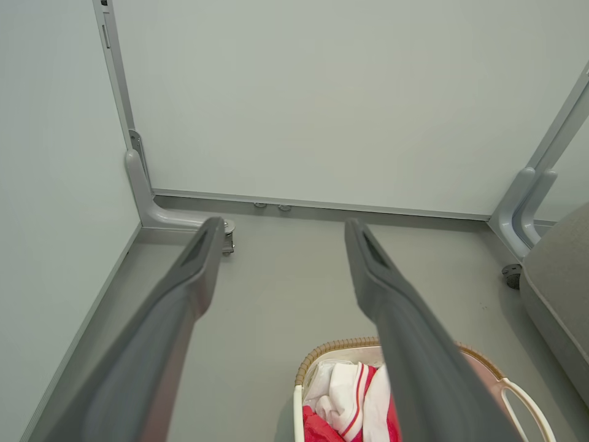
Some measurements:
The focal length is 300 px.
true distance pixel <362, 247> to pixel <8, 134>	15.1 inches
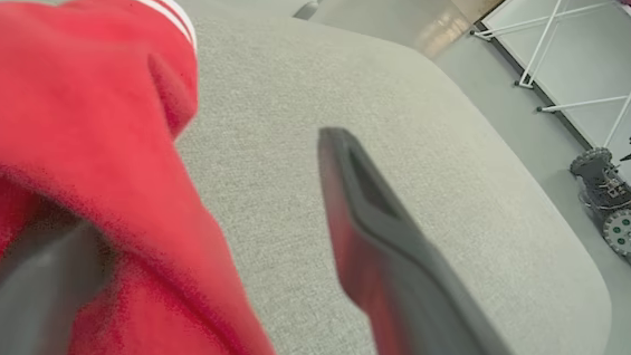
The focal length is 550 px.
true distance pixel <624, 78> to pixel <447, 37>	40.8 inches
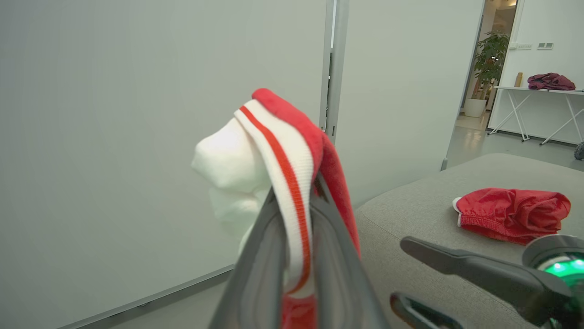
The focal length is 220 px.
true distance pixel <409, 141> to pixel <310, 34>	28.6 inches
